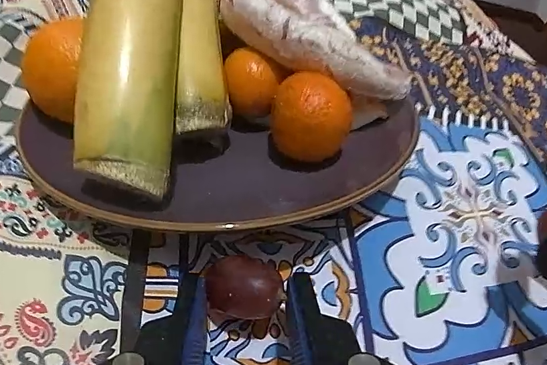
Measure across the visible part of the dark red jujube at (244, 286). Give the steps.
Actual size ~ 2.1 cm
Edges: (244, 256), (244, 319)
Apparent size = 319 - 256 = 63 px
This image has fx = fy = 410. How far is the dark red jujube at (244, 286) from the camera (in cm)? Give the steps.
Depth = focal length * actual size / apparent size = 410 * 2.1 / 63 = 13.7 cm
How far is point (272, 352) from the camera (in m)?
0.132
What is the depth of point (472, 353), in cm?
13.1
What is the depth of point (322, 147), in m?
0.161
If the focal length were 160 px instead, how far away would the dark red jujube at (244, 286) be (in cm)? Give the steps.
Depth = focal length * actual size / apparent size = 160 * 2.1 / 63 = 5.3 cm
